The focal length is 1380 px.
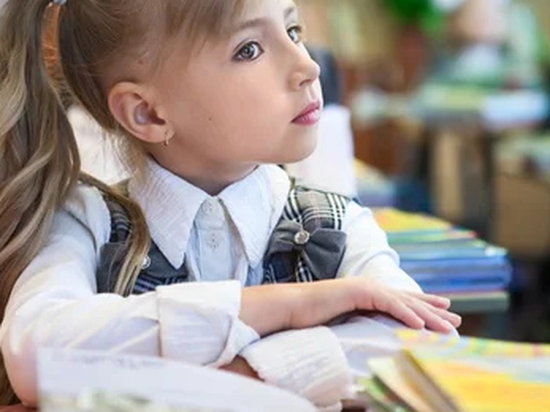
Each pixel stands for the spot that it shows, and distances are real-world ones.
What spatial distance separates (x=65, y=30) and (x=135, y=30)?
10cm

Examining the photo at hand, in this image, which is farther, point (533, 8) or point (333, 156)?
point (533, 8)

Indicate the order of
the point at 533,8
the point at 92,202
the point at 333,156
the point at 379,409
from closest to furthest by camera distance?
the point at 379,409
the point at 92,202
the point at 333,156
the point at 533,8

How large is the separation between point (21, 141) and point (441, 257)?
1.93ft

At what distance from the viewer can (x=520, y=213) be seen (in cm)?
512

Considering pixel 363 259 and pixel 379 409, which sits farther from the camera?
pixel 363 259

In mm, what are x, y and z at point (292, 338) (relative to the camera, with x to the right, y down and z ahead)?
(16, 117, 1231)

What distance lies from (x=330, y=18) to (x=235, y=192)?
5.84 m

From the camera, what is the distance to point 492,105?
5.57m

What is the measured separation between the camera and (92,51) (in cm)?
153

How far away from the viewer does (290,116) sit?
142 centimetres

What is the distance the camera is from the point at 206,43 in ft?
4.71

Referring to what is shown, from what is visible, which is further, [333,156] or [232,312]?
[333,156]

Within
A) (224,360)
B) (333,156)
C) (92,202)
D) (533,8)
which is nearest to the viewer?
(224,360)

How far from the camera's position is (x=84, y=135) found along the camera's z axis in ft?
7.14

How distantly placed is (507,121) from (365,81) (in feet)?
5.76

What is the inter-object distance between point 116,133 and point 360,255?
0.32 metres

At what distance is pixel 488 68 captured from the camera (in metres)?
6.87

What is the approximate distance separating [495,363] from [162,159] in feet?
2.11

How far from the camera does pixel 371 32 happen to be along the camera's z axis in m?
7.41

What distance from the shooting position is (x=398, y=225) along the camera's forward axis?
193 cm

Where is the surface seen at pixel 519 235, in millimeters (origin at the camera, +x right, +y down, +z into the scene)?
(907, 110, 5114)

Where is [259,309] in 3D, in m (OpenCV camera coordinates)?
(-0.01, 0.09, 1.27)
